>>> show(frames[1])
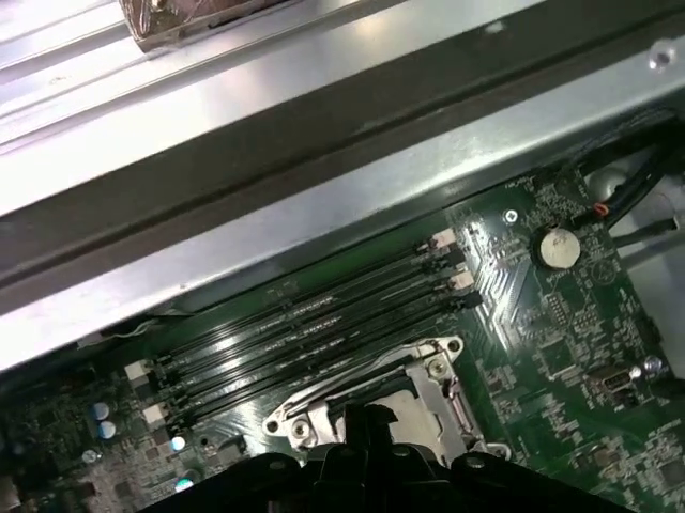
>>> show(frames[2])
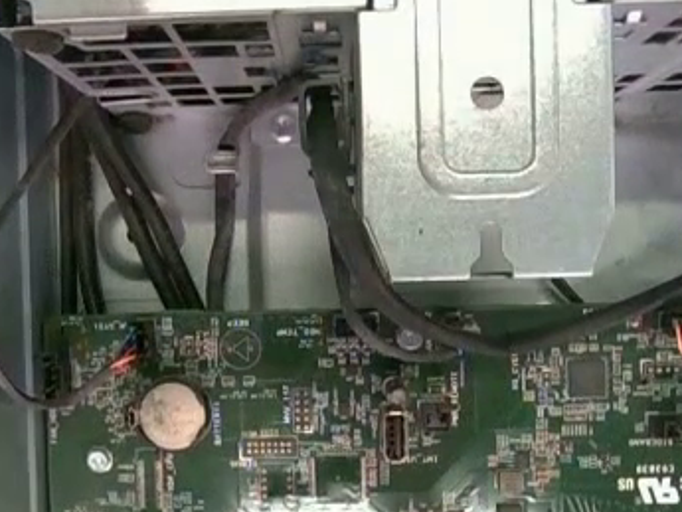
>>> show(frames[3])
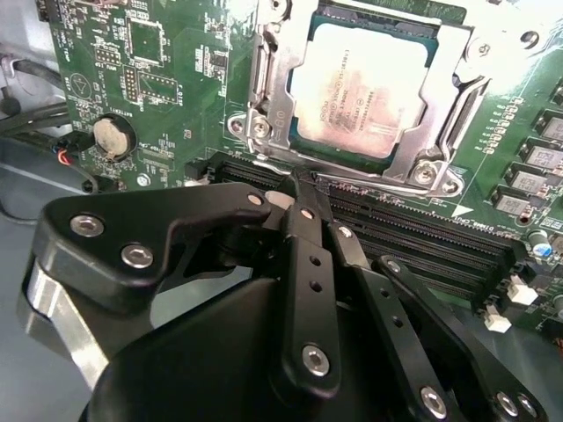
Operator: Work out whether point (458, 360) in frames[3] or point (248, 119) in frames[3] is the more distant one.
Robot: Point (248, 119) in frames[3], I'd say.
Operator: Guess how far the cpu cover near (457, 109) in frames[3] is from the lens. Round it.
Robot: That's 12 centimeters.
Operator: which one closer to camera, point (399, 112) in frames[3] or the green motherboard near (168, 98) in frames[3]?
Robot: Closer: point (399, 112) in frames[3]
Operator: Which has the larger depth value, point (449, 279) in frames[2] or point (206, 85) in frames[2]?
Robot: Farther: point (206, 85) in frames[2]
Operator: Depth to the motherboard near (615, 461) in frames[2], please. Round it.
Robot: It's about 23 centimeters away.
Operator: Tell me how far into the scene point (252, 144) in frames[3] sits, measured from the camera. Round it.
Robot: It's roughly 15 centimeters from the lens.
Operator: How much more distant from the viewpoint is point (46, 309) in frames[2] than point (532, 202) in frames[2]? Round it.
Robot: Around 8 centimeters deeper.
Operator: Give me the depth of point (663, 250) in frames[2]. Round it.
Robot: Roughly 25 centimeters from the viewpoint.
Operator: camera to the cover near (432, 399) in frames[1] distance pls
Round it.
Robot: Looks like 20 centimeters.
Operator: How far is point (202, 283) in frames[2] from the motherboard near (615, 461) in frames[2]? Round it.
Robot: Approximately 14 centimeters.
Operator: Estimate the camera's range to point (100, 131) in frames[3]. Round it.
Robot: About 18 centimeters.
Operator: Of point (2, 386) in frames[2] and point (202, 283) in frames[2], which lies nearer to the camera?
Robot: It's point (2, 386) in frames[2].
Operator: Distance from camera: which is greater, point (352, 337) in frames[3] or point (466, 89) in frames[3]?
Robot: Looks like point (466, 89) in frames[3].
